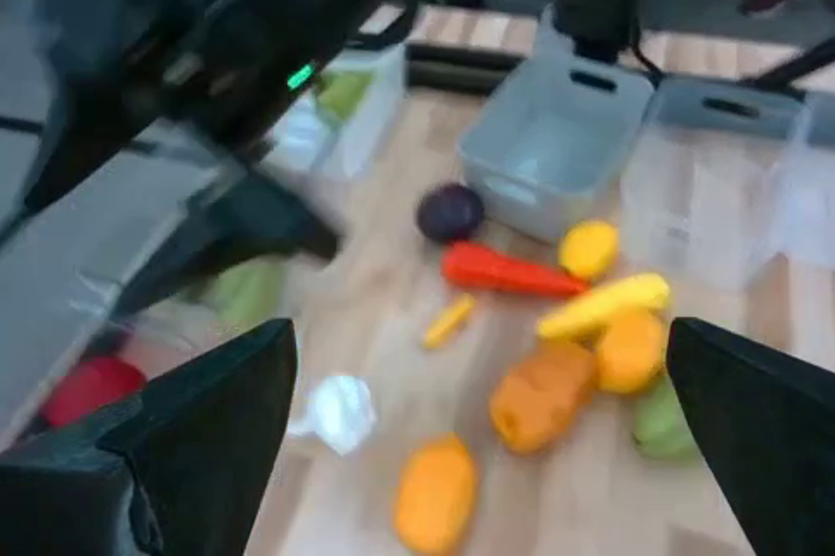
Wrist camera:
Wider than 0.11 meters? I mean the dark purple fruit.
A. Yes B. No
B
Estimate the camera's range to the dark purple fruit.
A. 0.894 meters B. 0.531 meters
B
